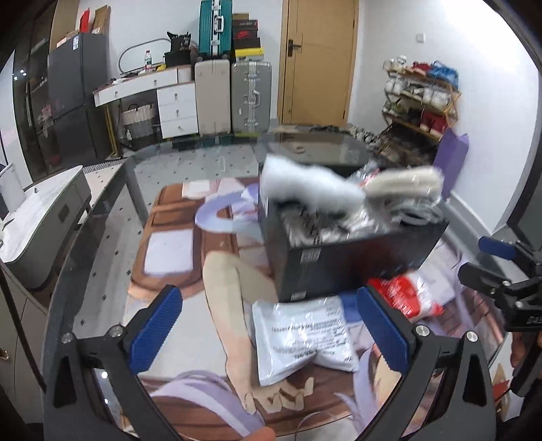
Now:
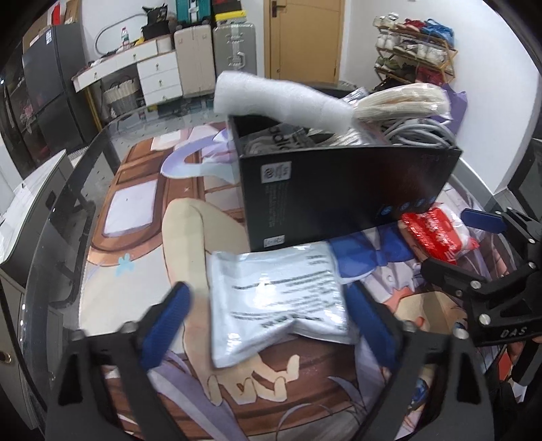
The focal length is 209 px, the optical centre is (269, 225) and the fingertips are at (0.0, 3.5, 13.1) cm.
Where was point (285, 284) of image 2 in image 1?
[309, 328]
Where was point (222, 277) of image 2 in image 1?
[263, 322]
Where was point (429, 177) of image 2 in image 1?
[418, 246]
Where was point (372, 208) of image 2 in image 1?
[372, 271]
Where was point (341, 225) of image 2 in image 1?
[348, 284]
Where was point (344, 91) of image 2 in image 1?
[357, 165]
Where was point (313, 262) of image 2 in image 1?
[329, 313]
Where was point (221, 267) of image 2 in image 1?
[261, 313]
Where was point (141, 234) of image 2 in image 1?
[183, 278]
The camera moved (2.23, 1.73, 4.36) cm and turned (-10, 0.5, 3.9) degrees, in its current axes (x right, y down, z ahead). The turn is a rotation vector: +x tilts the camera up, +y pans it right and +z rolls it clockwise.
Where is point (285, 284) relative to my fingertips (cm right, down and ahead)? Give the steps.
In image 1: (309, 328)
Lens distortion: too large to triangulate
Depth ≈ 11.6 cm
Right of the camera = (x - centre x) × depth / focal length = (285 - 269) × 11.6 / 209 = 0.9 cm
Down from the camera = (y - centre y) × depth / focal length = (284 - 225) × 11.6 / 209 = 3.3 cm
From the fingertips = (right, down, depth) - fingertips = (0.9, 3.3, 11.6) - (0.0, 3.5, 13.1) = (0.9, -0.2, -1.5) cm
Would closing now pinch that exact spot? yes
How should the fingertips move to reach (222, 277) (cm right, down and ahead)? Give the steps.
In image 1: (263, 322)
Lens distortion: small
Without the rotation = (263, 322) rotated by (10, -0.5, -3.9) degrees = (267, 281)
Shift in x = 267 - 222 = 45 px
Pixels from centre = 267 - 269 = -2 px
Depth = (focal length × move right - pixels from centre × move ahead) / shift = (209 × 2.23 - (-2) × 4.36) / 45 = (466.07 - (-8.72)) / 45 = 474.79 / 45 = 10.6 cm
Right of the camera ≈ -2.5 cm
Down from the camera ≈ 2.8 cm
From the fingertips = (right, down, depth) - fingertips = (-2.5, 2.8, 10.6) - (0.0, 3.5, 13.1) = (-2.5, -0.7, -2.5) cm
Would closing now pinch that exact spot? maybe
